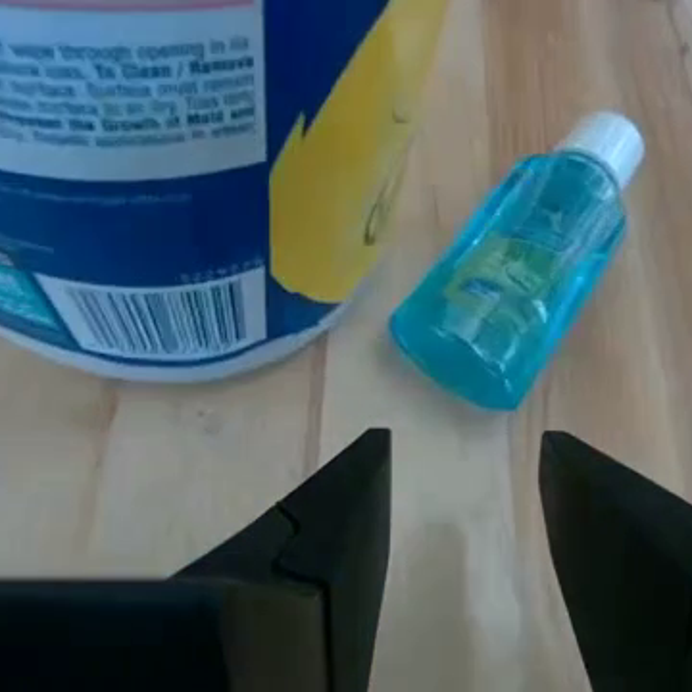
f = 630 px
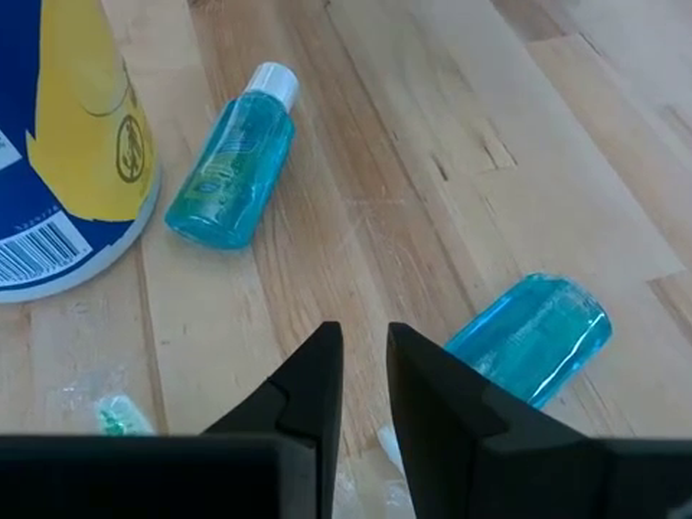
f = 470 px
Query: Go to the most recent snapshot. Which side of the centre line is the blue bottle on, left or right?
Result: left
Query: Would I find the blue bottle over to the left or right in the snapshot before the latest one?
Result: right
